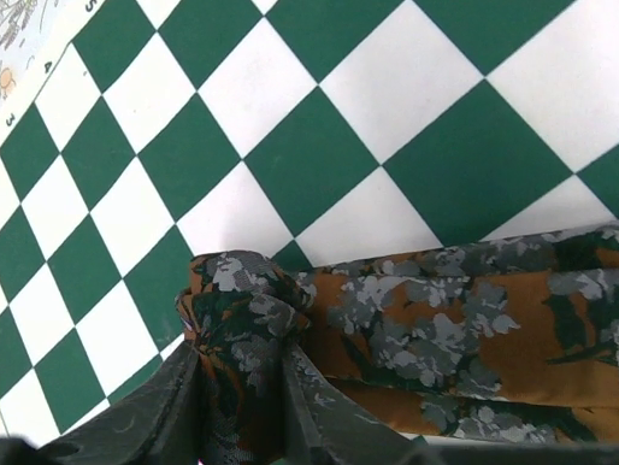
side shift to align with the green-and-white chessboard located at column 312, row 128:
Right 23 mm.
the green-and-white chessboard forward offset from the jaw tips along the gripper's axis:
73 mm.
